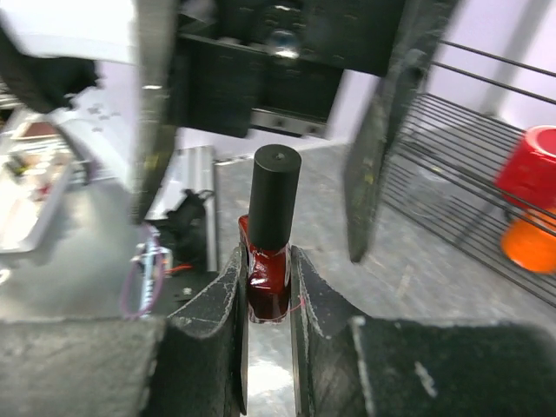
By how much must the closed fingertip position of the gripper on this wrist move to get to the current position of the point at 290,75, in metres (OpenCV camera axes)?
(0.009, -0.091, 0.029)

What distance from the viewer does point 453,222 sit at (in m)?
0.638

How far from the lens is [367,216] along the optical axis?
142mm

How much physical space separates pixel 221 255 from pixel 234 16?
1.682 ft

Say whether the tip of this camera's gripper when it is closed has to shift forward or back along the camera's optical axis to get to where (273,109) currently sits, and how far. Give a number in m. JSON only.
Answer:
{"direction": "forward", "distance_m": 0.042}

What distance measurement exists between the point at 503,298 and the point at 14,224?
91.8cm

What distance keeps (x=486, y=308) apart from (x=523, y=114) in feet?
1.683

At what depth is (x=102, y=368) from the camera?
0.101 ft

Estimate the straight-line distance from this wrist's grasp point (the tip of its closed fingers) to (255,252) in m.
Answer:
0.025

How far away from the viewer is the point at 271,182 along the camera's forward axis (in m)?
0.103

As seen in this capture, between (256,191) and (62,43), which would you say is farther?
(62,43)

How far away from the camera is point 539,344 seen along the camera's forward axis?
35 mm

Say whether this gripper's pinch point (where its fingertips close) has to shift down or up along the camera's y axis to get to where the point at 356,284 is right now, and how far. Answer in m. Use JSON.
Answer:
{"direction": "down", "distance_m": 0.107}

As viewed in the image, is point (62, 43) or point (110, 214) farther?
point (110, 214)

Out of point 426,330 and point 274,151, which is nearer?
point 426,330

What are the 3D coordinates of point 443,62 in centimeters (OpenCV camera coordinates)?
(37.7, -33.0, 76.0)

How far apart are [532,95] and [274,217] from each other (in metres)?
0.861

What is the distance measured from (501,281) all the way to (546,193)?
0.176 meters

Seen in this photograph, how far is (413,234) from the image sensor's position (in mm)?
633

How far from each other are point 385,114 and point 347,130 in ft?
2.415

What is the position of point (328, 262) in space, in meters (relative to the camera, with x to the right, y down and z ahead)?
(0.094, 0.096, 0.608)

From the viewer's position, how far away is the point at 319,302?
91 millimetres

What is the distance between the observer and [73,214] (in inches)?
28.85

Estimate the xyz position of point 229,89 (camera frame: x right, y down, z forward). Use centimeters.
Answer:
(-2.4, -6.2, 17.6)

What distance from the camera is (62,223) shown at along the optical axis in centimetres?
71.8

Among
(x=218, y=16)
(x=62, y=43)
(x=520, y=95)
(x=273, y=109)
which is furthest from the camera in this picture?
(x=520, y=95)

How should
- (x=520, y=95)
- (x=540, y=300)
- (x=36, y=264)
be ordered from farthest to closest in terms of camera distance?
(x=520, y=95)
(x=36, y=264)
(x=540, y=300)
